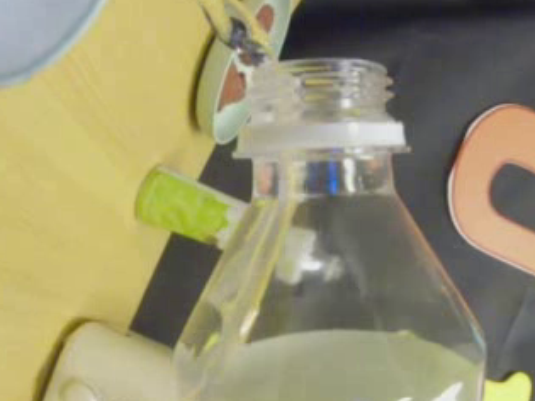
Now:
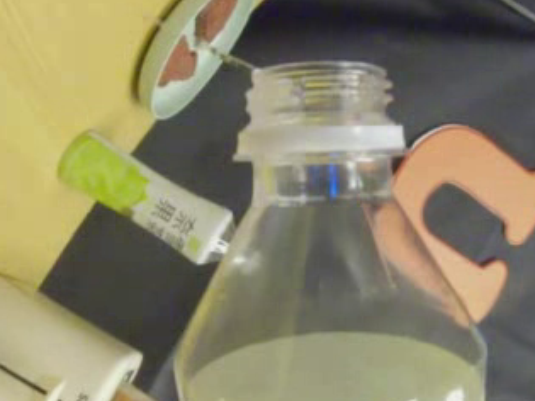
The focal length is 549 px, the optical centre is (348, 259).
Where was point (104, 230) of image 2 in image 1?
[182, 261]
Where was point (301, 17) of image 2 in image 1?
[336, 22]
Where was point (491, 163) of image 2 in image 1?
out of view
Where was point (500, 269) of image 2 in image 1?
out of view
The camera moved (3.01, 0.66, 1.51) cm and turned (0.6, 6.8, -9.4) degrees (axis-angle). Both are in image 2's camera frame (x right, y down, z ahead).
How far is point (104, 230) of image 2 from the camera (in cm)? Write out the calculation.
In image 1: (182, 261)
Lens distortion: too large to triangulate
Depth ≈ 73.1 cm
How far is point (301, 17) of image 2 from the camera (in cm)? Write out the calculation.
In image 1: (336, 22)
Lens distortion: too large to triangulate
Depth ≈ 83.2 cm
